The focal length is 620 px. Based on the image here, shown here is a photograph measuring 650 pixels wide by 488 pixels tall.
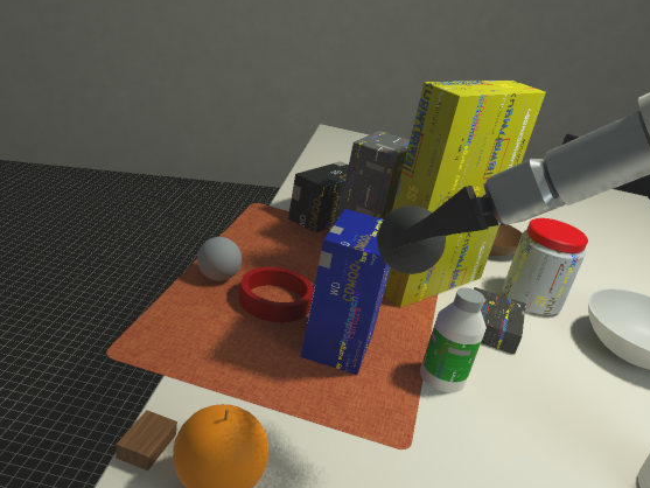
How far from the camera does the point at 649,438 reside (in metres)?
0.679

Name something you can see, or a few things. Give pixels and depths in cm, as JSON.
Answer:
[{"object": "block", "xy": [146, 440], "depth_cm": 53.0}, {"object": "box", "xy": [502, 321], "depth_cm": 79.0}, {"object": "jar", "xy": [545, 265], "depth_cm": 84.2}]

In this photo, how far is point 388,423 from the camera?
626 millimetres

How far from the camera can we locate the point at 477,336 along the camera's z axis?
2.159ft

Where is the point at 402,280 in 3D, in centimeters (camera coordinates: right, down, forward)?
(10.2, 4.9, 81.8)

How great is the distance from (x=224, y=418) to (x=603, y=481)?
15.26 inches

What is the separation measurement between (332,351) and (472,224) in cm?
28.0

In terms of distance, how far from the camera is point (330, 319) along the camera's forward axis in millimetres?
665

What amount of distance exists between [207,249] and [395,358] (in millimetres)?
270

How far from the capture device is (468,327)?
0.654m

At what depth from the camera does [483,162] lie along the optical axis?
2.625ft

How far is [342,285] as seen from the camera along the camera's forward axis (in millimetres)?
645

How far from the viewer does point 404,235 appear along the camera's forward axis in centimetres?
49.4

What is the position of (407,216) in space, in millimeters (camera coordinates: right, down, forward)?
(68, -22, 512)

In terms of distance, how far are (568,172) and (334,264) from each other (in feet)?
0.879
